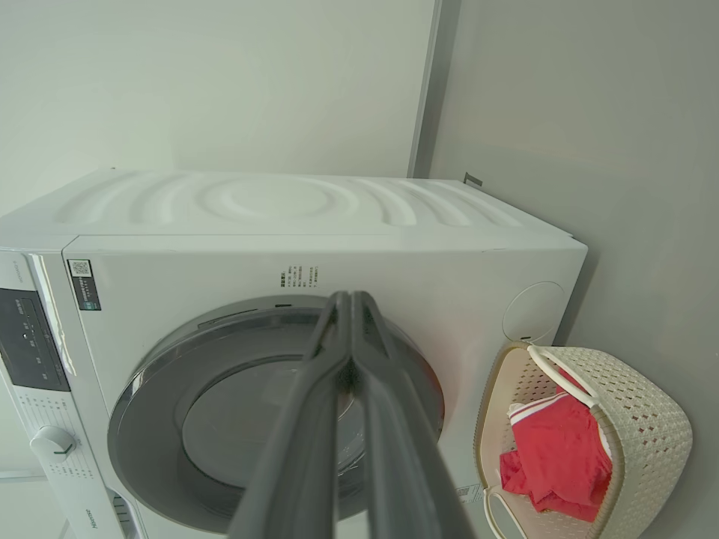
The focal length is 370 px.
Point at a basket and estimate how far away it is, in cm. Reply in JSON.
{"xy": [642, 420], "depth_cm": 37.9}
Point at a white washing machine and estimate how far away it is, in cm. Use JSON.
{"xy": [153, 281], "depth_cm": 42.2}
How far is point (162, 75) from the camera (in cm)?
80.5
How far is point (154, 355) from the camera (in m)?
0.437
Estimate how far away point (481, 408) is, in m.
0.575
